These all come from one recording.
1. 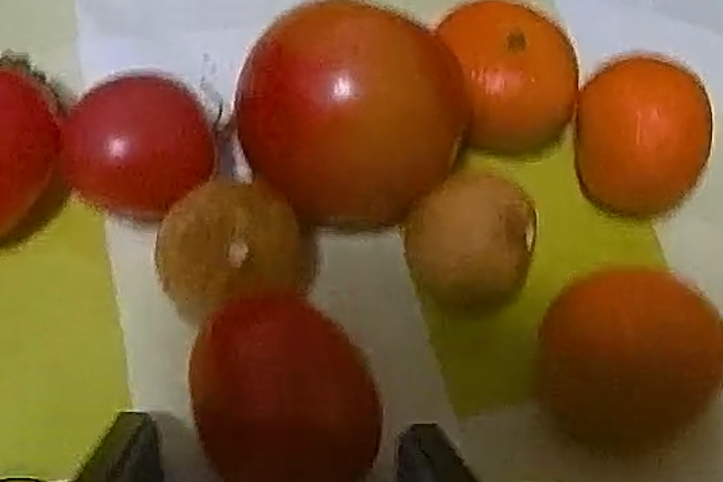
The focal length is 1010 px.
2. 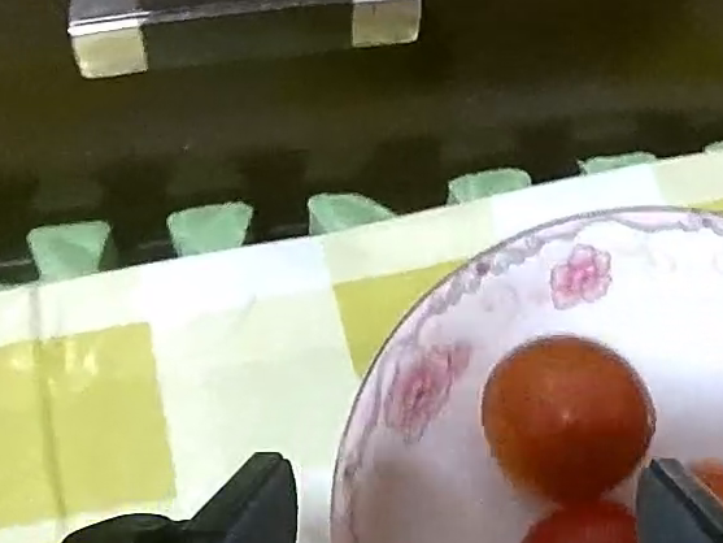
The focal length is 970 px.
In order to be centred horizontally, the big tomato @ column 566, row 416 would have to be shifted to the left.
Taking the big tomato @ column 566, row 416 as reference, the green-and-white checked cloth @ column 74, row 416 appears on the left side in the photo.
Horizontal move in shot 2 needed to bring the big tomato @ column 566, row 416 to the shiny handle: left.
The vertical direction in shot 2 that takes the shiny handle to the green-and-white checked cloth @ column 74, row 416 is down.
